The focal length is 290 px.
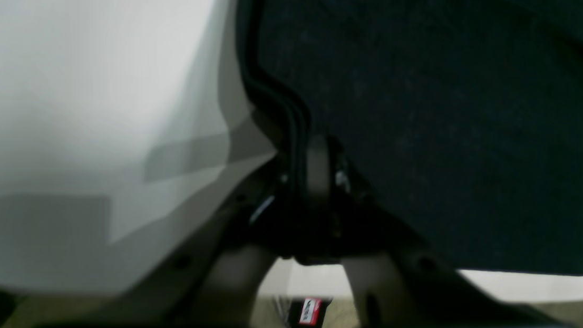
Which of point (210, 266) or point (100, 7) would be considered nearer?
point (210, 266)

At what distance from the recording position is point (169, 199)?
11.3 centimetres

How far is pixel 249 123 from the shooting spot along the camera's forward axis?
11.7 cm

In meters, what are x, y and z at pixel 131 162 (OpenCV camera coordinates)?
(-0.059, -0.001, 0.108)

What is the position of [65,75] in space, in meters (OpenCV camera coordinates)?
(-0.078, -0.031, 0.101)

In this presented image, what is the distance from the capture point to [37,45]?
0.325ft

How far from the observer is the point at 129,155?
10.8 centimetres

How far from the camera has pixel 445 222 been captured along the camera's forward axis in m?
0.150

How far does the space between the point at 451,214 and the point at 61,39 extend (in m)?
0.185

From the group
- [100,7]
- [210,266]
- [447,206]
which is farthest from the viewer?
[447,206]

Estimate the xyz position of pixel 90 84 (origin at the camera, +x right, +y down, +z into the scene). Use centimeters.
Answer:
(-7.0, -2.8, 10.3)

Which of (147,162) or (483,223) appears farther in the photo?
(483,223)

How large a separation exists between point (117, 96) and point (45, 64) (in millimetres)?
24

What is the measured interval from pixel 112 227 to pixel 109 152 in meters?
0.028

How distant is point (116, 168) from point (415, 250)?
0.103 m

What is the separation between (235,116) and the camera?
0.117 meters

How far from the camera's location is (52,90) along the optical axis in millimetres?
101

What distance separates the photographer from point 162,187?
11.2 centimetres

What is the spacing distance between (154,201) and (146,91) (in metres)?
0.041

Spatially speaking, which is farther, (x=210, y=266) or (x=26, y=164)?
(x=26, y=164)

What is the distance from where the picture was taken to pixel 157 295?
56mm

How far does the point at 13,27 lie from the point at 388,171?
15.6 centimetres

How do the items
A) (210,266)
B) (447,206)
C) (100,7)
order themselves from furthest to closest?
(447,206)
(100,7)
(210,266)
